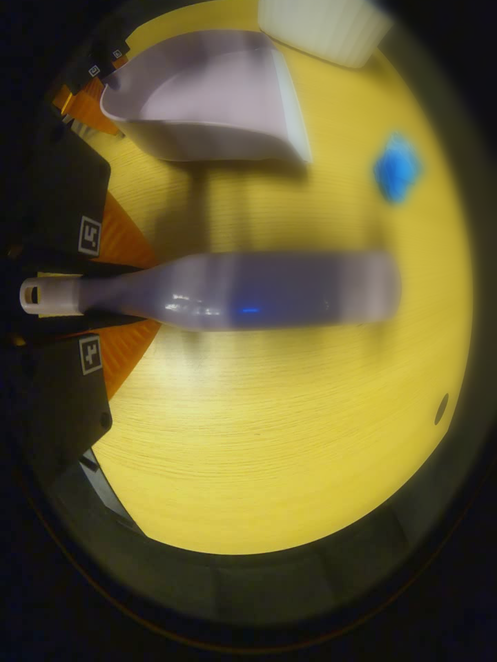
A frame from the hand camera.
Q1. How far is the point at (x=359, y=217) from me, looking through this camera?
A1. approx. 12.7 centimetres

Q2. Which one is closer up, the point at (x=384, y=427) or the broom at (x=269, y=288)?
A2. the broom at (x=269, y=288)

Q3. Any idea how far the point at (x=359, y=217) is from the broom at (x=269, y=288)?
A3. approx. 11.0 centimetres

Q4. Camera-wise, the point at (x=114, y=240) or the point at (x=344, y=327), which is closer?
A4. the point at (x=114, y=240)

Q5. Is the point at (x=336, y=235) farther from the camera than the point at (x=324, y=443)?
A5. nope

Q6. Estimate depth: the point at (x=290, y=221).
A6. approx. 12.7 centimetres

